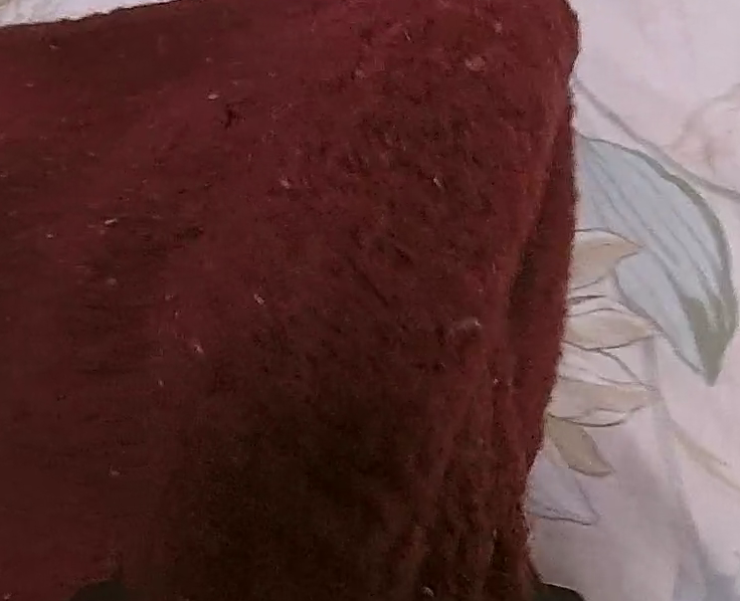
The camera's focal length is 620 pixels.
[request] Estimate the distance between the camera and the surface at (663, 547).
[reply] ~12.7 cm
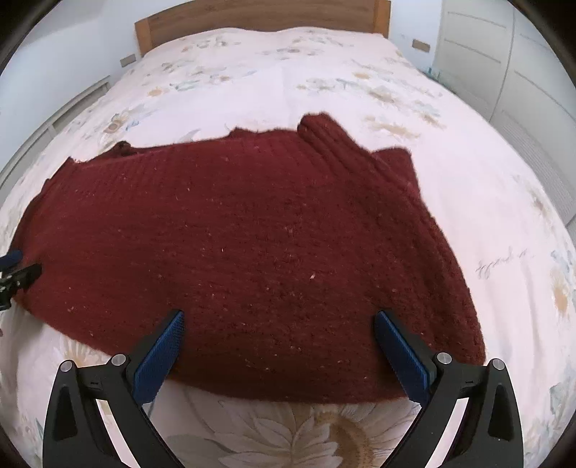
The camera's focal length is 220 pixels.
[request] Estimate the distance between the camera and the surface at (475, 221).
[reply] ~16.3 cm
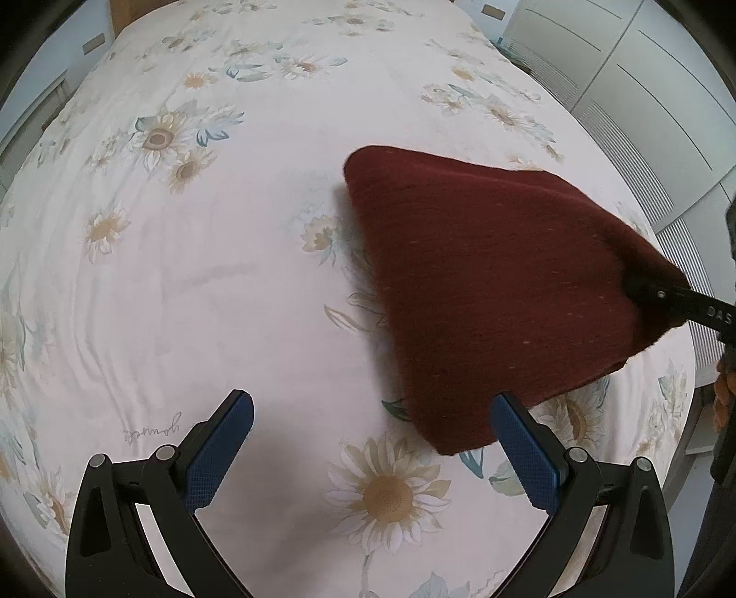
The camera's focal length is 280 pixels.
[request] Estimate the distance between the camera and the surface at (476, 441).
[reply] ~16.3 cm
